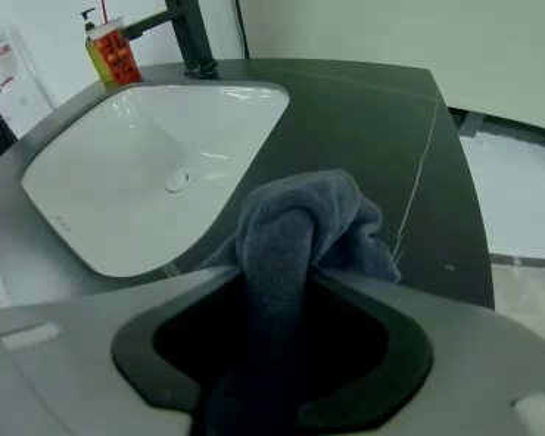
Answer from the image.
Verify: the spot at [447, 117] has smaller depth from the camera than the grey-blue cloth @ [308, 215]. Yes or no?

No.

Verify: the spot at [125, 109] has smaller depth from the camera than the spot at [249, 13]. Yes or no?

Yes.

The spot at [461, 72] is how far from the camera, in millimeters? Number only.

372

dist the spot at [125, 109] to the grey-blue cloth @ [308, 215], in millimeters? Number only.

476

